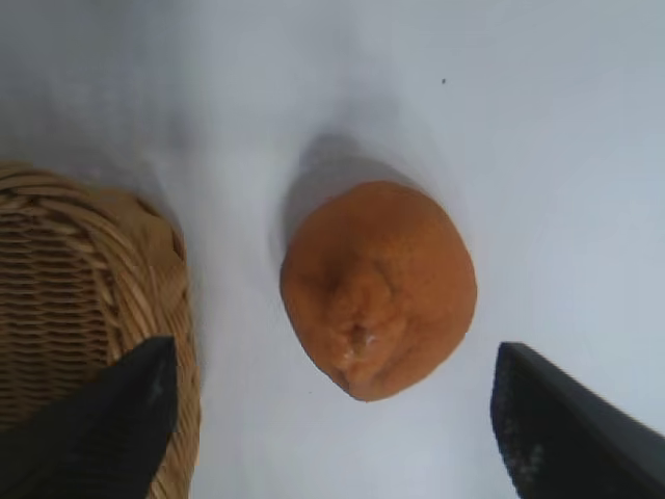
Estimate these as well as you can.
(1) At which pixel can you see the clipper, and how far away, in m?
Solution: The camera can't see the clipper from here.
